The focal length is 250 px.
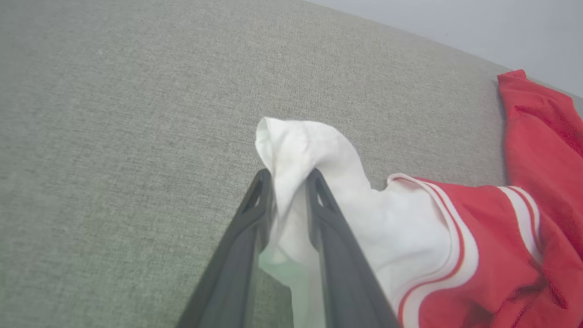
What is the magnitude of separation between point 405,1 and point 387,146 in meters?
0.462

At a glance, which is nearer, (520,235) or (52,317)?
(52,317)

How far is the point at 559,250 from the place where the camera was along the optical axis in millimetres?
138

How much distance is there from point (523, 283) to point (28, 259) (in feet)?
0.853

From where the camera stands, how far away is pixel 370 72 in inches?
9.91

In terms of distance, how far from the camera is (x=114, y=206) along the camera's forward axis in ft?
0.443

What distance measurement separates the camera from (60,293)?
11.3cm

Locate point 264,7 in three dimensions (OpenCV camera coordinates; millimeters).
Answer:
(-33, -188, 293)

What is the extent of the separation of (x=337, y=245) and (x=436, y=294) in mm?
95

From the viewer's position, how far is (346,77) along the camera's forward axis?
9.32 inches

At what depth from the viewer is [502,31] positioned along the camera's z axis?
50.8cm

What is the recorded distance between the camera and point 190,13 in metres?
0.251

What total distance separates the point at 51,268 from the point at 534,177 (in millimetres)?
319

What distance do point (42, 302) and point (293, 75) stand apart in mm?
214

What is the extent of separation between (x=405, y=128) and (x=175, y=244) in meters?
0.193

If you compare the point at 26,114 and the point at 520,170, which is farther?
the point at 520,170

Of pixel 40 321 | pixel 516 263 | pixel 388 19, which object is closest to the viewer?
pixel 40 321

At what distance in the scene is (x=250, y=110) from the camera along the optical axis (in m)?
0.187

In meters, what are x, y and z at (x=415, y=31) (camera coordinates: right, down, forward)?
(0.275, -0.296, 0.531)

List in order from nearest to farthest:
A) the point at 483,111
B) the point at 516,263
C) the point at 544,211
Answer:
1. the point at 516,263
2. the point at 544,211
3. the point at 483,111

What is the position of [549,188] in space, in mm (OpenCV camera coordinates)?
(192, 18, 172)

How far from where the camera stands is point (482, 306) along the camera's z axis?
0.417 feet

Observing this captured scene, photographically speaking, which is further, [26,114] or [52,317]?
[26,114]
